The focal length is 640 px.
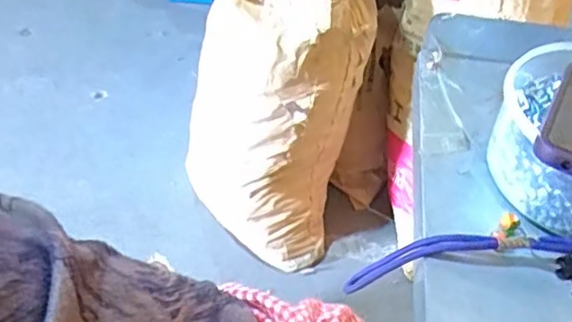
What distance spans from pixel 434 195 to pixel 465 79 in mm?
148

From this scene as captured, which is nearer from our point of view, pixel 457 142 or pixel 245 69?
pixel 457 142

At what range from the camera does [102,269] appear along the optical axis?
0.227m

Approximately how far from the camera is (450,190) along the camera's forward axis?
0.455 metres

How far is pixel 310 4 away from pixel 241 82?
244 millimetres

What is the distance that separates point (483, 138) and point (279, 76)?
742 millimetres

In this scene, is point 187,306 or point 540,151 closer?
point 187,306

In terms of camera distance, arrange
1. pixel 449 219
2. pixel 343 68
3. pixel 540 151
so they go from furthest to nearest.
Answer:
pixel 343 68
pixel 449 219
pixel 540 151

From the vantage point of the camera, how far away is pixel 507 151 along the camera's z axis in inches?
17.47

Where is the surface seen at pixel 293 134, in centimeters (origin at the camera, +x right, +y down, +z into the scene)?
(1.5, -5.1, 127.9)

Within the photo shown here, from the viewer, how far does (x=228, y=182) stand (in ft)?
4.501

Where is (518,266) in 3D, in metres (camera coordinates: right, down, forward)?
(0.152, 0.069, 0.407)

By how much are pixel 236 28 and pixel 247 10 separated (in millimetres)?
65

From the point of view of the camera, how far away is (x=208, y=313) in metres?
0.246

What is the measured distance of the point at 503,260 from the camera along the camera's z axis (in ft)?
1.344

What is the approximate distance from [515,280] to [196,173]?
46.36 inches

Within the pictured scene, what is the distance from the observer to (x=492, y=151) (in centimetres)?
46.6

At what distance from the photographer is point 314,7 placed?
46.34 inches

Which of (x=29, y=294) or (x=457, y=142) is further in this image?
(x=457, y=142)

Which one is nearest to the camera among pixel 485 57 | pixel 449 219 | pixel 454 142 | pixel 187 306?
pixel 187 306

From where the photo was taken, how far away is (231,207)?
1391mm

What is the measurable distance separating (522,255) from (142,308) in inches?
11.06

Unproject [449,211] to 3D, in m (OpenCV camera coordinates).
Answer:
(0.116, 0.036, 0.447)
